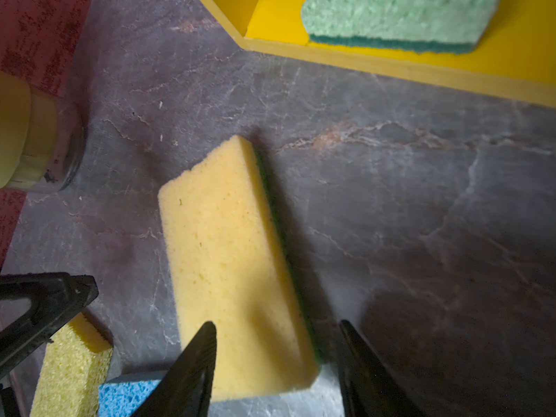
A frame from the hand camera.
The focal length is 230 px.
Want the green sponge at [409, 25] closer to the image centre? Push it from which side, left or right? Answer in JSON. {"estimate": "right"}
Sliding a ruler held flat across the picture from its bottom edge upward, which of the green underside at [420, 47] or the yellow sponge at [228, 267] does the ruler reach first? Answer in JSON. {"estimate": "the yellow sponge"}
Turn this picture upside down. Is the green sponge at [409, 25] then on the left or right of the yellow sponge at [228, 267]? Answer in JSON. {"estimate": "left"}
Would a small rightward step of the gripper, as seen by the wrist camera, shrink its side-to-side gap to the green underside? Answer in JSON. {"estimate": "yes"}
Which edge of the photo, left or right, is the green underside farther from? Answer in JSON. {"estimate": "left"}
If the robot must leave behind whichever item appears nearer the top of the photo, which of the green underside or the yellow sponge at [228, 267] does it take? Answer in JSON. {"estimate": "the yellow sponge"}
